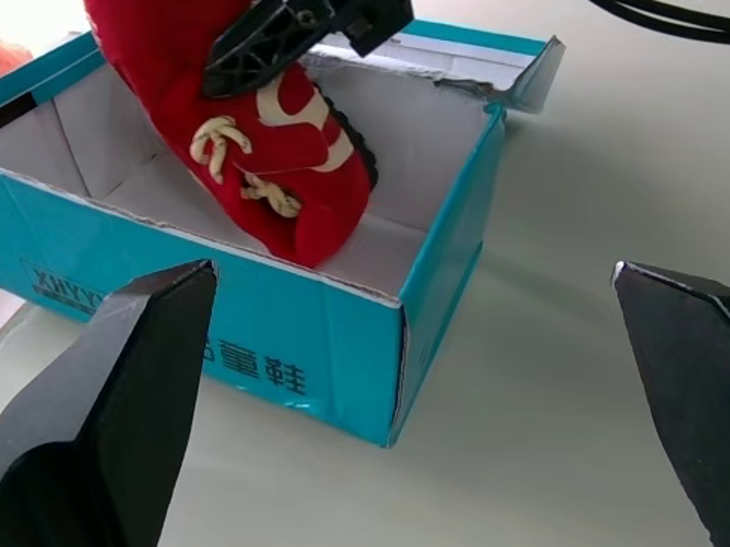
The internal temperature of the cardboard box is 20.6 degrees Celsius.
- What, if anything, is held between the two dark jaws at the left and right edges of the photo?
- Nothing is held between those two jaws.
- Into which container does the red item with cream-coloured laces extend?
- Box
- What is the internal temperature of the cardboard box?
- The internal temperature of the cardboard box is 20.6 degrees Celsius.
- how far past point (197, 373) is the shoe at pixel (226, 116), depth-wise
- That's about 155 mm.
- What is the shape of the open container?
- A rectangular box
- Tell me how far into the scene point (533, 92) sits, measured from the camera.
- The depth is 300 mm.
